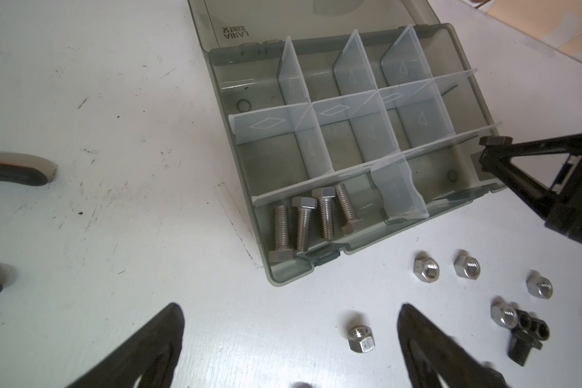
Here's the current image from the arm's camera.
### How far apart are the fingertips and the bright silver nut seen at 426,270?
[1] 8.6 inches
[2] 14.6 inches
1

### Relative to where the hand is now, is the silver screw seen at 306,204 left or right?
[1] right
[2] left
1

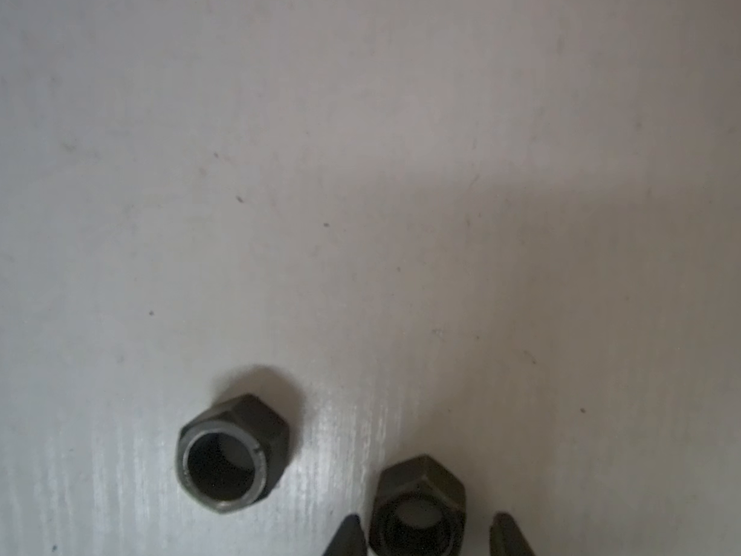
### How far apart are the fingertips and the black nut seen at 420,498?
0.5 inches

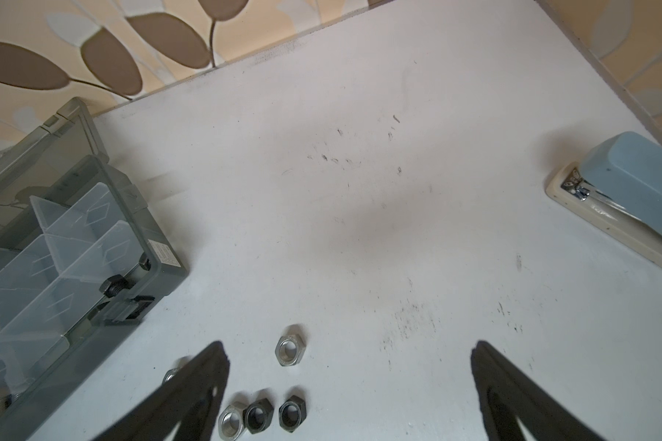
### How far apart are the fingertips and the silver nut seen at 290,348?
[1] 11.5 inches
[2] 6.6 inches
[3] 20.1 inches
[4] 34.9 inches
2

